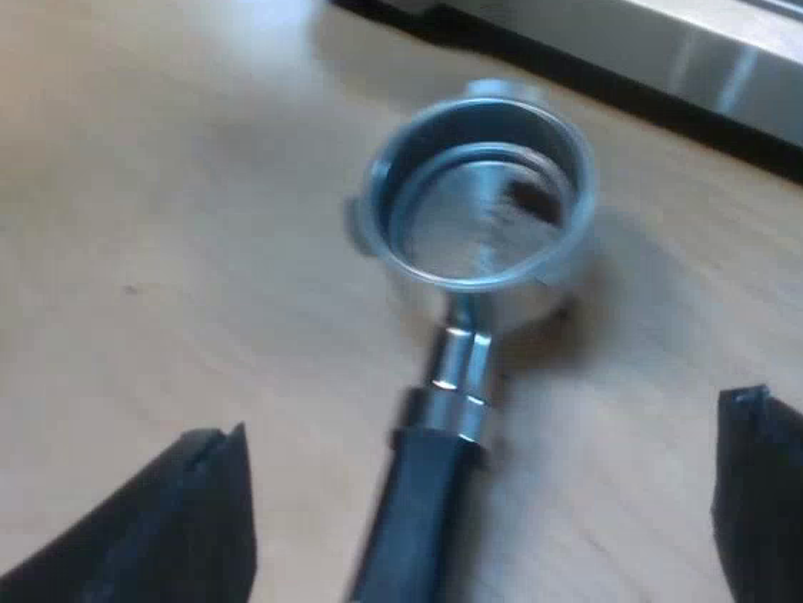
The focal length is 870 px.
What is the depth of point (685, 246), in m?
0.281
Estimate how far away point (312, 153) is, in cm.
32.1
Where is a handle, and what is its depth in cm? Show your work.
Pixel: (407, 552)
Endpoints: (378, 511), (454, 532)
Apparent size = √((454 − 378)² + (532 − 511)²) = 79 px
Physical size ≈ 1.9 cm
Distance from the camera = focal length × physical size / apparent size = 870 × 1.9 / 79 = 20.9 cm
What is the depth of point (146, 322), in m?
0.286
